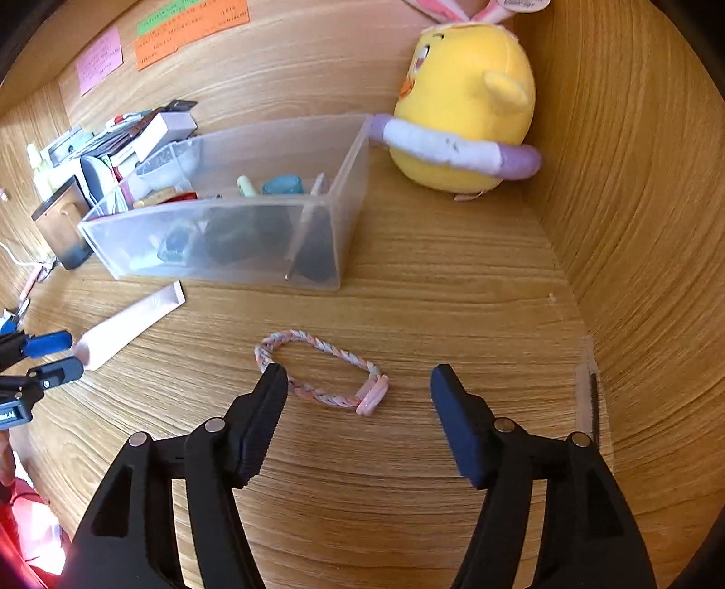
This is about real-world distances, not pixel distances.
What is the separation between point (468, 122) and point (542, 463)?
0.666ft

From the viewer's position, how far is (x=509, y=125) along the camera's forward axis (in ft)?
0.508

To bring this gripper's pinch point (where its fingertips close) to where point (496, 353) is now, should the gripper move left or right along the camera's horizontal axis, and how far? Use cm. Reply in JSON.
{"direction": "right", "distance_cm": 8.0}

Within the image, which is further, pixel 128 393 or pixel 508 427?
pixel 128 393

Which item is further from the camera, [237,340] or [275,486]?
[237,340]

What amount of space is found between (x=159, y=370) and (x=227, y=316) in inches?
2.52

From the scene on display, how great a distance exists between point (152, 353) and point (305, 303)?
12.1cm

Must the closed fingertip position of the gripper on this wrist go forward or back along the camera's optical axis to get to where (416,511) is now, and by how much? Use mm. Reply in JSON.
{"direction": "back", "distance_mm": 30}

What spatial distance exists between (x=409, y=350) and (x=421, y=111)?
0.173 m

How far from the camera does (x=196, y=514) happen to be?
41mm

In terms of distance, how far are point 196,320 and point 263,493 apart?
126 millimetres

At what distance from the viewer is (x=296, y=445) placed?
0.123m

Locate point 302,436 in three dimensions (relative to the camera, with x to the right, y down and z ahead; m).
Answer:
(-0.028, 0.068, 0.126)

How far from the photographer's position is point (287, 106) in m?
0.295

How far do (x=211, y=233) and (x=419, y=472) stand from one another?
0.573 ft

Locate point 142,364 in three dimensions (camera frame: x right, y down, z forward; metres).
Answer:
(-0.155, 0.046, 0.154)

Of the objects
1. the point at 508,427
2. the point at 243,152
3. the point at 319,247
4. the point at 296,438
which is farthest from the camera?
the point at 243,152

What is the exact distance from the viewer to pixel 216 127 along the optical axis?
0.315 meters

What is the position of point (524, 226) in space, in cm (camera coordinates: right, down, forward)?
(15.3, -6.8, 21.7)

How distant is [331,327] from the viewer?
16.6 cm

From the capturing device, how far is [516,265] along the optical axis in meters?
0.188

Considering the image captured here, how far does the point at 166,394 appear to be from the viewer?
14.0 cm

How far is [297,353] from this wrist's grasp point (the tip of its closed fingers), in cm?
4.5

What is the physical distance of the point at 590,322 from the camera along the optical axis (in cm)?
14.4

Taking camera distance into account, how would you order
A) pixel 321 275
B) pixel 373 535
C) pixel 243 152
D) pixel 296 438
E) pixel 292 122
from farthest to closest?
pixel 243 152 > pixel 292 122 > pixel 321 275 > pixel 296 438 > pixel 373 535

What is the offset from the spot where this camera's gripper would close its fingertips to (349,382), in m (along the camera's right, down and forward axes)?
(-0.005, 0.006, 0.014)
